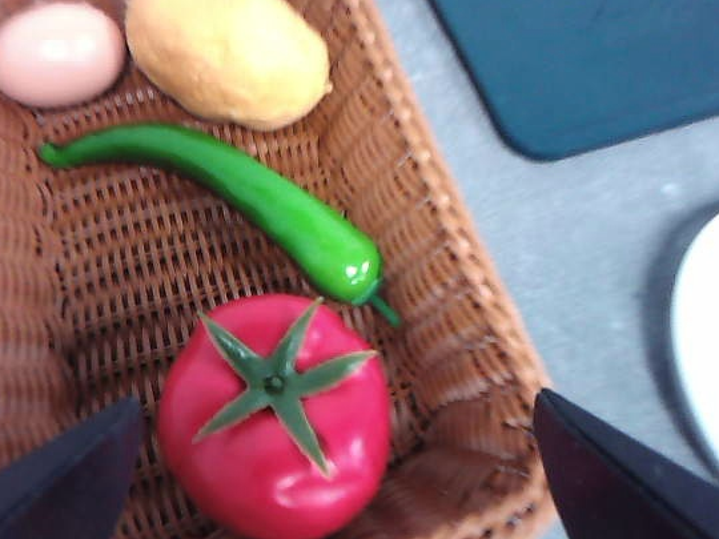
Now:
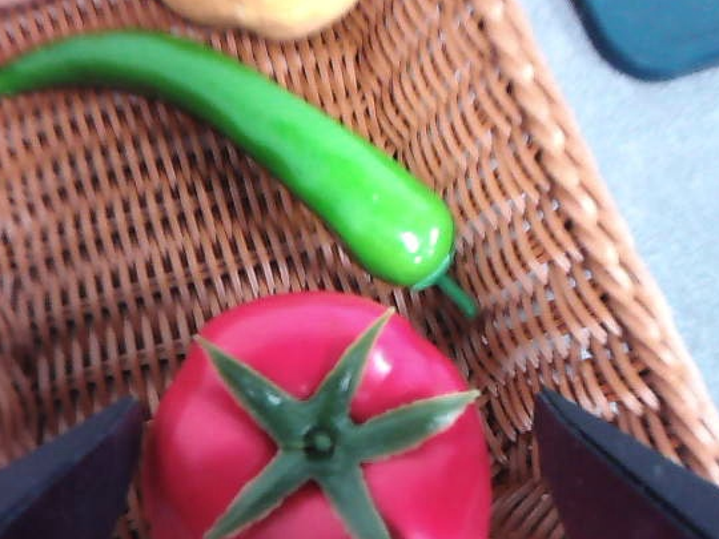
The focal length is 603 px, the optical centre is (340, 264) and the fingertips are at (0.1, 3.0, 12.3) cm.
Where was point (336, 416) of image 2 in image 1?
[285, 368]
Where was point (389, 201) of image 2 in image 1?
[332, 241]
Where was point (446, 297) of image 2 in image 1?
[377, 312]
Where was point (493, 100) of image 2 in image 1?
[405, 174]
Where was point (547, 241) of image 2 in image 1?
[441, 269]
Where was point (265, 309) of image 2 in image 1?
[243, 303]
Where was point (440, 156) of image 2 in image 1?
[374, 213]
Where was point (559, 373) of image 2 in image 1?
[453, 362]
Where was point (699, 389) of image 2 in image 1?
[537, 364]
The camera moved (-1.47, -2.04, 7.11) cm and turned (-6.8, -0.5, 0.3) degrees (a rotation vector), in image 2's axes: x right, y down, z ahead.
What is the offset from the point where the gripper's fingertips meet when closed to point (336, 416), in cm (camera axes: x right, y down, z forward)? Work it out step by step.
Same point in image 1: (285, 368)
Lens distortion: small
With the camera's turn undone = (285, 368) rotated by (6.8, 0.5, -0.3) degrees = (291, 296)
Parallax in y = 296 - 416 = -120 px
Pixels from centre = 296 - 264 = 32 px
Depth = (focal length · move down - pixels from centre · move ahead) / parallax = (603 · (-2.04) - 32 · 7.11) / (-120) = (-1230.12 - 227.52) / (-120) = -1457.64 / (-120) = 12.1 cm
Right of the camera = (x - centre x) · depth / focal length = (336 - 340) · 12.1 / 603 = -0.1 cm
Down from the camera = (y - centre y) · depth / focal length = (416 - 264) · 12.1 / 603 = 3.1 cm
From the fingertips = (right, down, depth) - fingertips = (-0.1, 3.1, 12.1) - (0.1, 3.0, 12.3) = (-0.2, 0.1, -0.2) cm
Is that point where the fingertips would close? yes
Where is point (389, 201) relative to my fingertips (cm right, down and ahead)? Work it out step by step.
Same point in image 1: (332, 241)
Lens distortion: small
With the camera's turn undone = (332, 241) rotated by (6.8, 0.5, -0.3) degrees = (337, 169)
Parallax in x = 337 - 389 = -52 px
Pixels from centre = 337 - 340 = -3 px
Depth = (focal length · move right - pixels from centre · move ahead) / parallax = (603 · (-1.47) - (-3) · 7.11) / (-52) = (-886.41 - (-21.33)) / (-52) = -865.08 / (-52) = 16.6 cm
Right of the camera = (x - centre x) · depth / focal length = (389 - 340) · 16.6 / 603 = 1.3 cm
Down from the camera = (y - centre y) · depth / focal length = (201 - 264) · 16.6 / 603 = -1.7 cm
From the fingertips = (right, down, depth) - fingertips = (1.3, -1.7, 16.6) - (0.1, 3.0, 12.3) = (1.2, -4.7, 4.3) cm
Is that point where the fingertips would close? no
